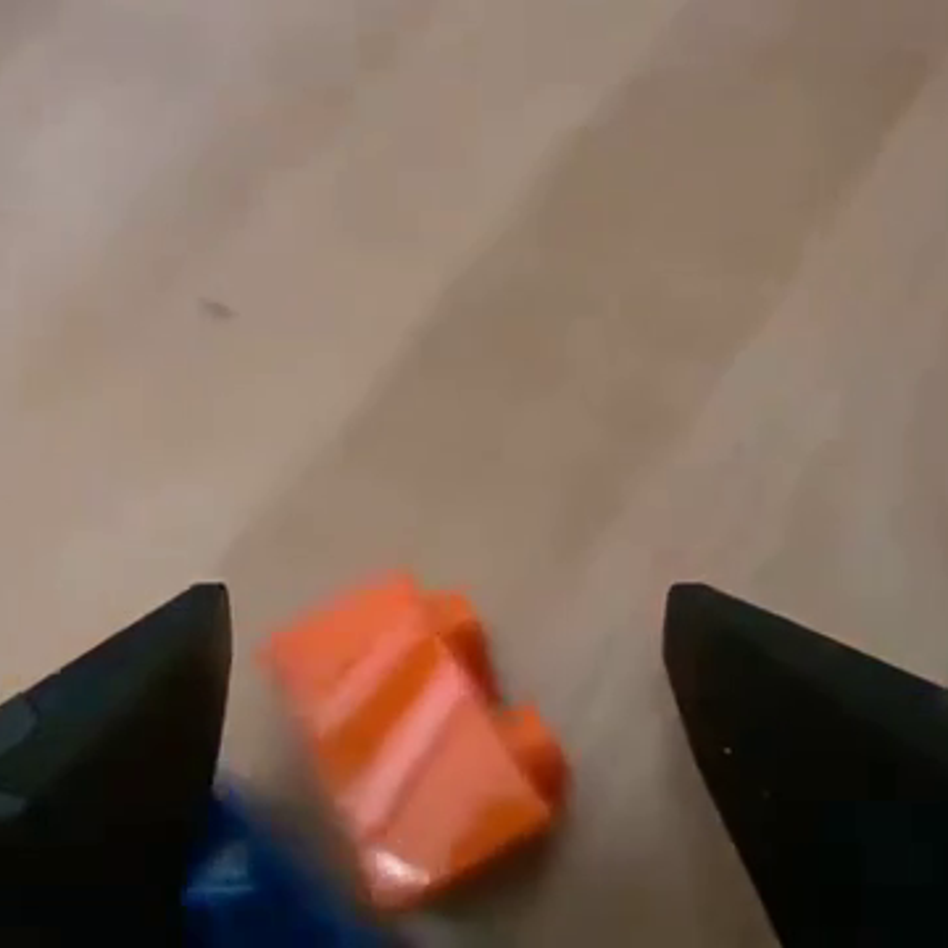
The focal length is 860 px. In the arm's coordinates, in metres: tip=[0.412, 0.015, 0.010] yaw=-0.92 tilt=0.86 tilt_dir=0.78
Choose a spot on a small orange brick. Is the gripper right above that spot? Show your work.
Small orange brick: pixel (409, 738)
Spot straight below the gripper: (441, 631)
Error right in the image: about -0.005 m
Error up in the image: about -0.014 m
Image right, in the arm's axes = (cos(yaw), sin(yaw)) = (cos(-0.92), sin(-0.92)) = (0.606, -0.796)
Image up, in the arm's axes = (-sin(yaw), cos(yaw)) = (0.796, 0.606)
Move = error right * image right + error up * image up = -0.005 * (0.606, -0.796) + (-0.014) * (0.796, 0.606) = (-0.014, -0.005) m
Target = tip + move = (0.412, 0.015) + (-0.014, -0.005) = (0.398, 0.010) m
Distance to move = sqrt((-0.014)^2 + (-0.005)^2) = 0.015 m
Lined up (within 0.02 m)? 0.015 < 0.02, so yes
